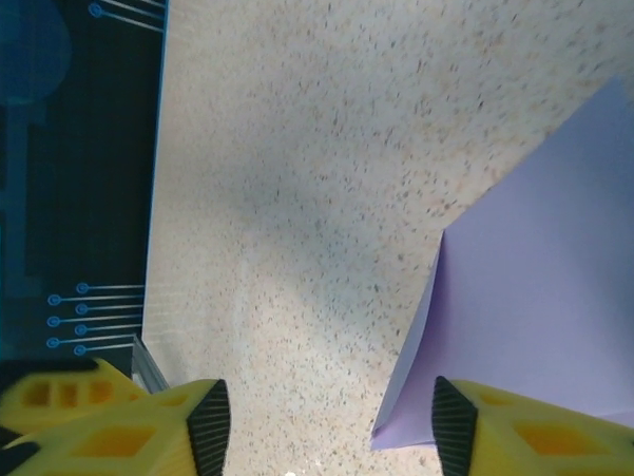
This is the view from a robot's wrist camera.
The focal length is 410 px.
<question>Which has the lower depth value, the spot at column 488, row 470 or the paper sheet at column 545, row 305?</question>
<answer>The spot at column 488, row 470</answer>
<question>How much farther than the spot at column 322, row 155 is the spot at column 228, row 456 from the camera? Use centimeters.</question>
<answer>About 11.4 cm</answer>
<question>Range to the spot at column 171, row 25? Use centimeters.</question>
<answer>About 61.2 cm</answer>
